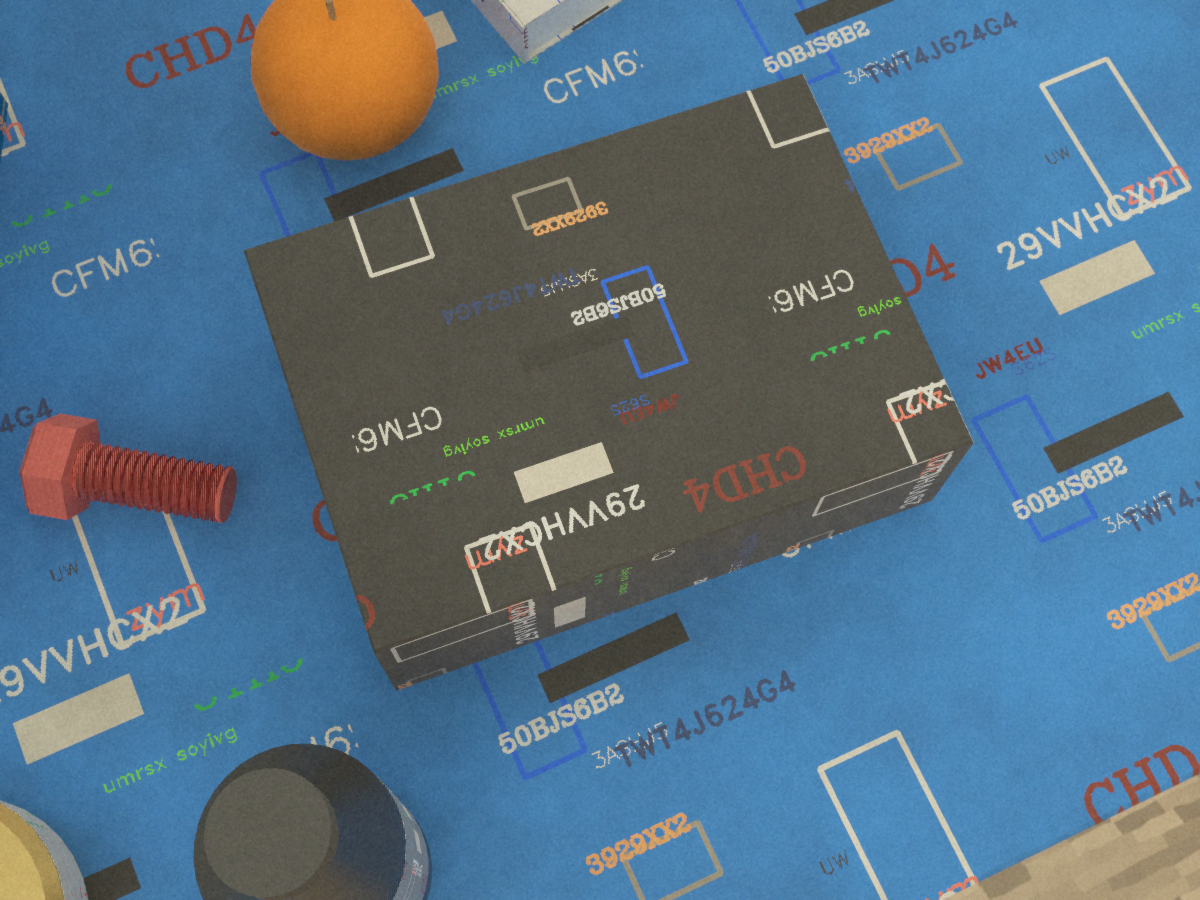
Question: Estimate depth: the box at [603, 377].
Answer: Roughly 0.499 meters

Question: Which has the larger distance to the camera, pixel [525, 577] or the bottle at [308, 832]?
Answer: Pixel [525, 577]

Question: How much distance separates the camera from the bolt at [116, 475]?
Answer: Roughly 0.528 meters

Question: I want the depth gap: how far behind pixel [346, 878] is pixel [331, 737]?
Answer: Roughly 0.125 meters

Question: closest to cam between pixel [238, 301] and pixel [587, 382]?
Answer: Pixel [587, 382]

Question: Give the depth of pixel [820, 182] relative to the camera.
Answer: Roughly 0.522 meters

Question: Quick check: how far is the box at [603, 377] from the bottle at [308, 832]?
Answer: Roughly 0.179 meters

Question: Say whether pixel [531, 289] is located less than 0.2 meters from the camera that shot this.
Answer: No

